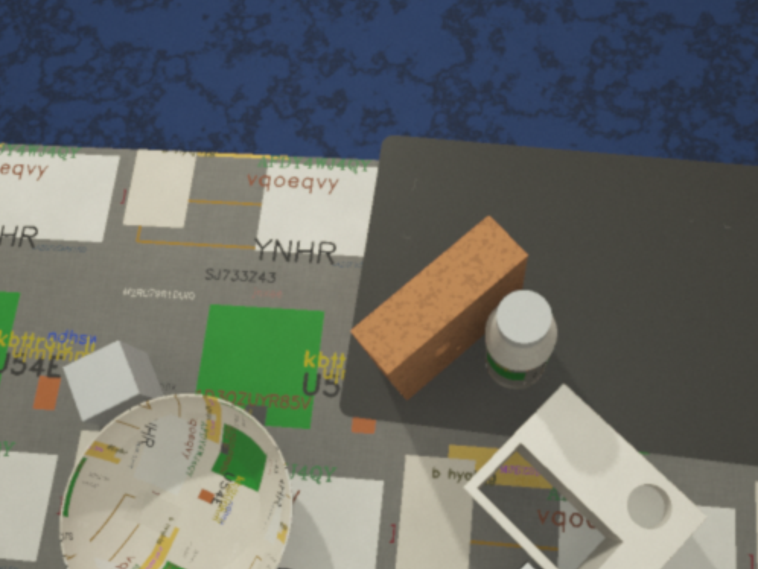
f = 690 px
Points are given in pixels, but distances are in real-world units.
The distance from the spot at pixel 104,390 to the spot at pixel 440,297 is 23.8 centimeters.
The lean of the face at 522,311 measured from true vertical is 90°.
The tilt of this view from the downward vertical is 20°.
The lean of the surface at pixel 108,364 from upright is 90°.
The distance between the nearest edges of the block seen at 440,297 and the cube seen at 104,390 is 15.3 centimeters.
